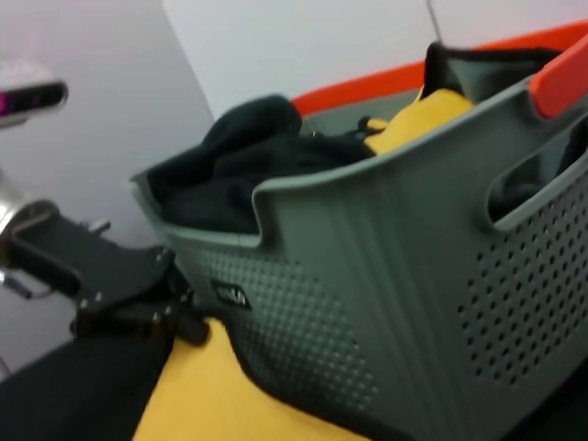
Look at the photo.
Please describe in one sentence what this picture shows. The picture shows a tilted view of a perforated grey basket holding black and yellow cloth, with a dark gripper at the left and more yellow and black material beneath the basket.
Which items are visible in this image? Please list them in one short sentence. A grey basket with orange-red trim, black and yellow fabric, and a dark mechanical gripper are visible.
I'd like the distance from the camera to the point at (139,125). 696 millimeters
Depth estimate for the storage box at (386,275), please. 252 millimeters
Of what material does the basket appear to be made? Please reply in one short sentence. The basket appears to be made of moulded plastic.
